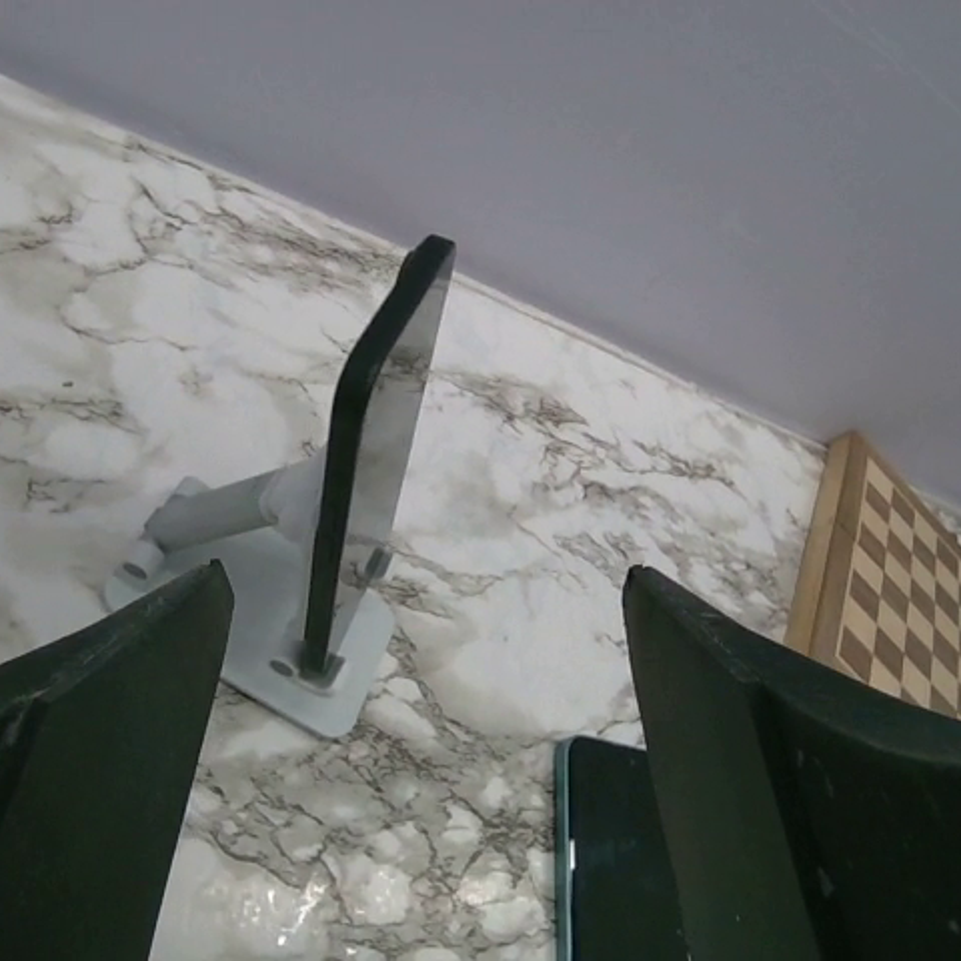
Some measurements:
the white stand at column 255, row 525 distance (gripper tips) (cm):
13.2
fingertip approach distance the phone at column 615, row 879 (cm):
0.9
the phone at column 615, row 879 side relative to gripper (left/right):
right
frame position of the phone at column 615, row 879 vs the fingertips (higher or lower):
lower
